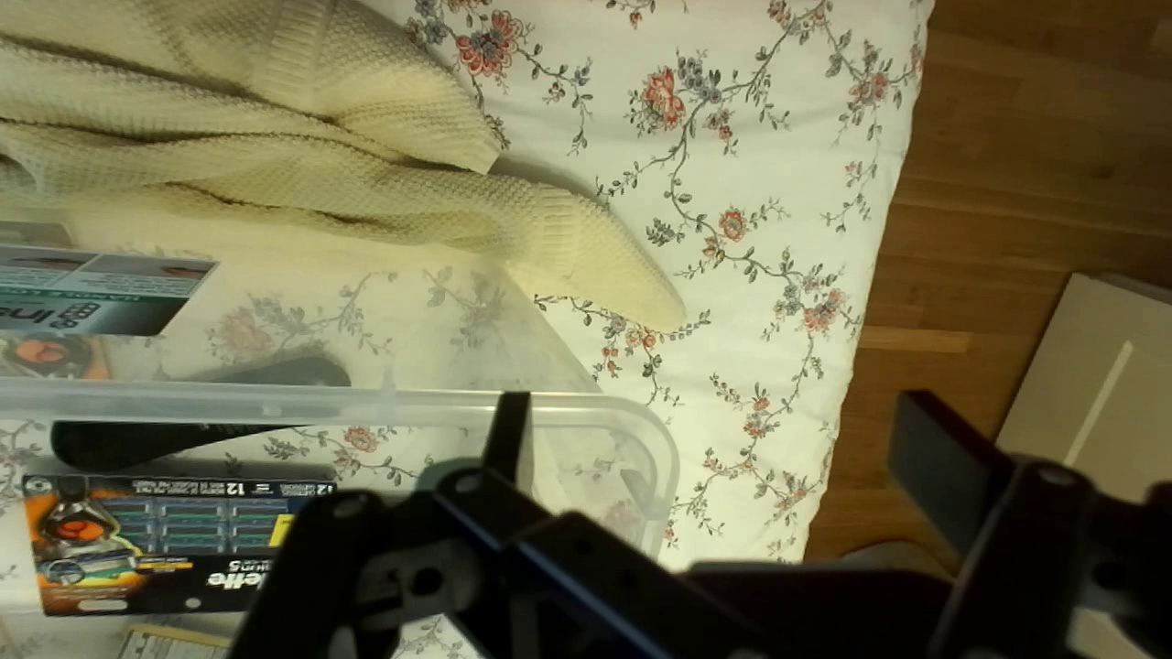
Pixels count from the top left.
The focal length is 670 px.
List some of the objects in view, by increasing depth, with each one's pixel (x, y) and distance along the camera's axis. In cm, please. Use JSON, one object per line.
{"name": "cream knit sweater", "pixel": [322, 114], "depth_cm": 38.6}
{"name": "white panel", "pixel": [1094, 398], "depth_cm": 191.0}

